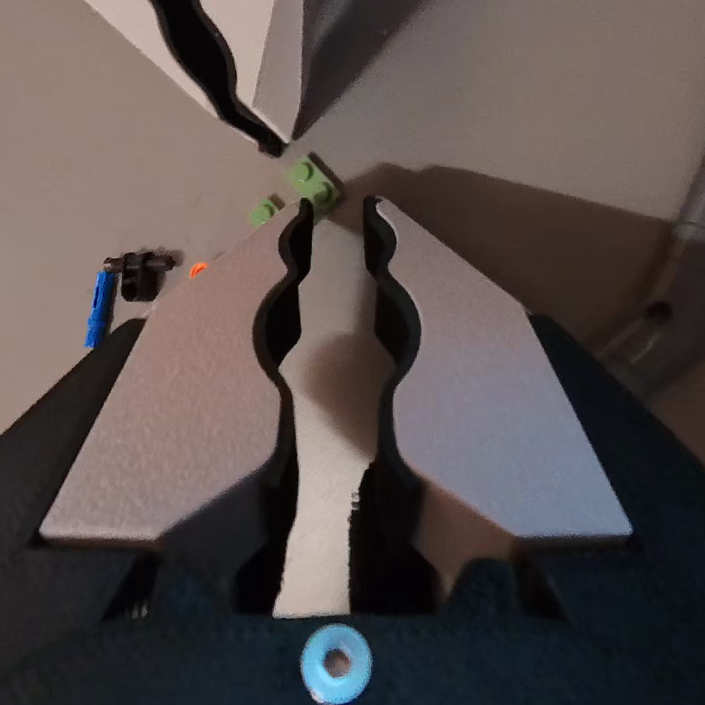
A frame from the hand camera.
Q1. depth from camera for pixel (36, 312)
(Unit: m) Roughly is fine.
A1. 0.19 meters

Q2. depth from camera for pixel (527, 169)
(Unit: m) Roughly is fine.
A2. 0.14 meters

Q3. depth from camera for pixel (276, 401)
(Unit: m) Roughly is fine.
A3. 0.08 meters

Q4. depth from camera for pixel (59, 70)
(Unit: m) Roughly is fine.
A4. 0.18 meters

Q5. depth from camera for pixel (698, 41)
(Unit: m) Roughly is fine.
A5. 0.12 meters

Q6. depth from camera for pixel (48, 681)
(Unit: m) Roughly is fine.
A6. 0.05 meters

